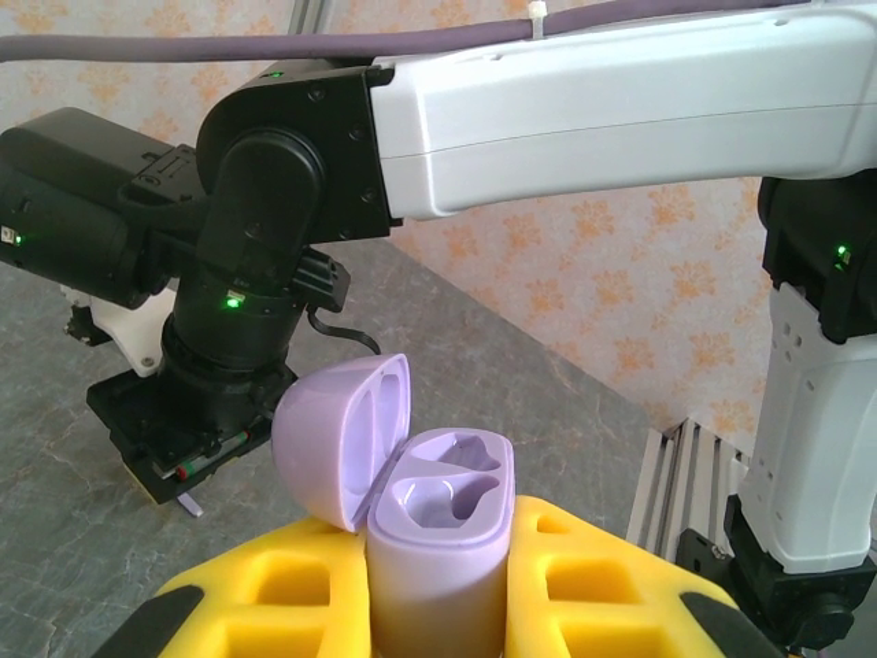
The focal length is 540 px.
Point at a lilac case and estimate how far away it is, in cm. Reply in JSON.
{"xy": [430, 496], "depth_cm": 8.4}
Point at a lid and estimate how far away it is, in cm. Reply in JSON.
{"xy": [343, 418], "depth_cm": 7.2}
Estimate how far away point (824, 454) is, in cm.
28.7
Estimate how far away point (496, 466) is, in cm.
9.1
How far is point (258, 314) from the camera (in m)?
0.233
